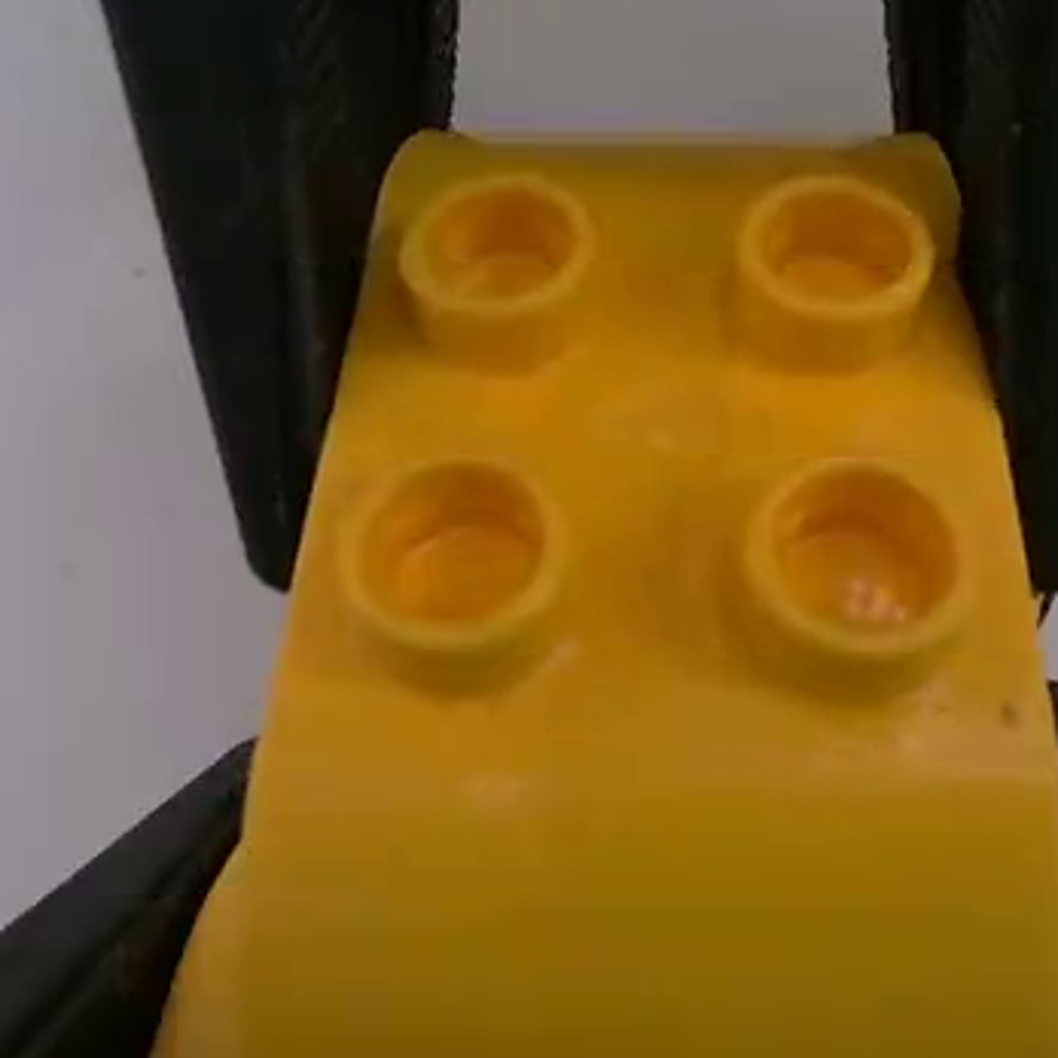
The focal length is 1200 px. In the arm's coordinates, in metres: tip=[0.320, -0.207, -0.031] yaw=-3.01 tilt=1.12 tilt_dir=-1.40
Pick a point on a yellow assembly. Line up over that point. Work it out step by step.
Yellow assembly: at (650, 693)
Where the gripper would land: (666, 800)
Error right in the image ≈ 0.002 m
Error up in the image ≈ -0.009 m (measured in the arm's xy plane; from this camera angle, the point appears above the landing spot)
Image right, in the arm's axes = (cos(yaw), sin(yaw)) = (cos(-3.01), sin(-3.01)) = (-0.991, -0.131)
Image up, in the arm's axes = (-sin(yaw), cos(yaw)) = (0.131, -0.991)
Move = error right · image right + error up · image up = 0.002 · (-0.991, -0.131) + (-0.009) · (0.131, -0.991) = (-0.003, 0.009) m
Goal = tip + move = (0.320, -0.207) + (-0.003, 0.009) = (0.317, -0.198) m
Length of the move = √((-0.003)² + 0.009²) = 0.009 m
Lined up already (within 0.02 m)? 0.009 < 0.02, so yes
